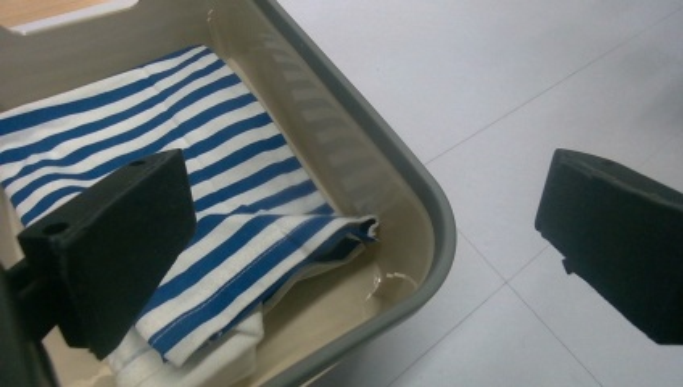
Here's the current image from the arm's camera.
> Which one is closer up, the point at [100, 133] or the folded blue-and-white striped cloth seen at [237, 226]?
the folded blue-and-white striped cloth seen at [237, 226]
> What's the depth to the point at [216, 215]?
Roughly 17.5cm from the viewpoint.
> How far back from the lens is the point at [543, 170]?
It's 25.5cm away.
